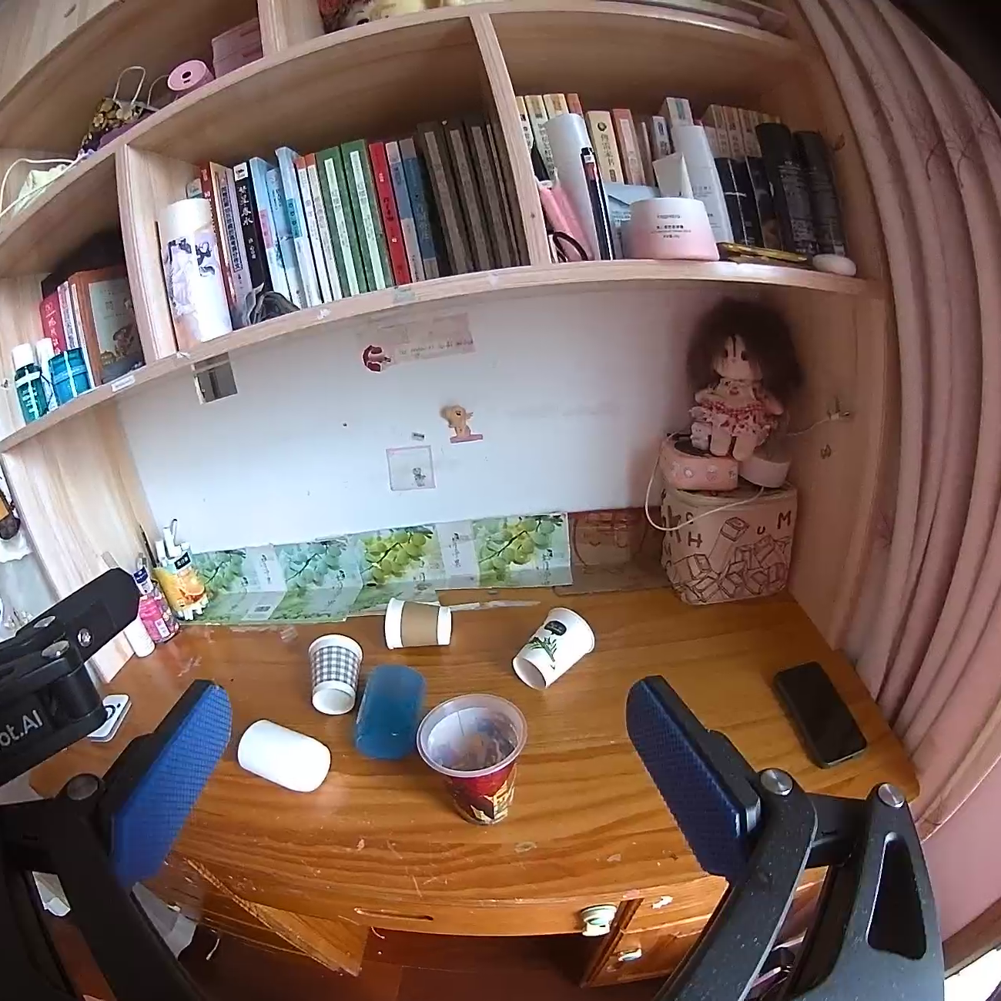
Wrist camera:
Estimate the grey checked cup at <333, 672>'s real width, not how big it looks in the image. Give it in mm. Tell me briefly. Width-wise, the grey checked cup at <333, 672> comes in at 61mm.
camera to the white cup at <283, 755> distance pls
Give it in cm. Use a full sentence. Seen from the camera, the white cup at <283, 755> lies at a depth of 45cm.
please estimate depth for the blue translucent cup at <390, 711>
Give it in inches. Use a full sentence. The camera is separated from the blue translucent cup at <390, 711> by 19in.
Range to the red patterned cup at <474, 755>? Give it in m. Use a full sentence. From the viewpoint of this photo, the red patterned cup at <474, 755> is 0.42m away.
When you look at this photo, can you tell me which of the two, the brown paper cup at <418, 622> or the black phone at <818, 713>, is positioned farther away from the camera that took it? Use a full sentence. Of the brown paper cup at <418, 622> and the black phone at <818, 713>, the camera is farther from the brown paper cup.
